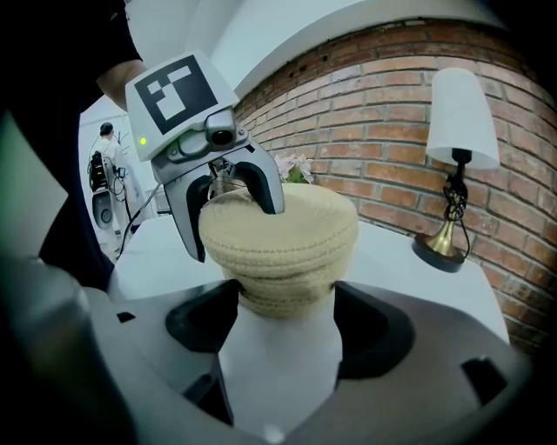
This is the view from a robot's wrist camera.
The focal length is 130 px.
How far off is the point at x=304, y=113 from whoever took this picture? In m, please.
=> 0.466 m
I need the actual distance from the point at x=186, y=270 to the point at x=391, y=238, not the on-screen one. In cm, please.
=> 44.9 cm
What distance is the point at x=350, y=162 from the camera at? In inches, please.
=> 15.1 in
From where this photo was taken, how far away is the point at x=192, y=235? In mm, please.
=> 122 mm
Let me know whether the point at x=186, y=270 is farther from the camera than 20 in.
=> No
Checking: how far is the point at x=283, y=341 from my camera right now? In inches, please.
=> 4.0 in
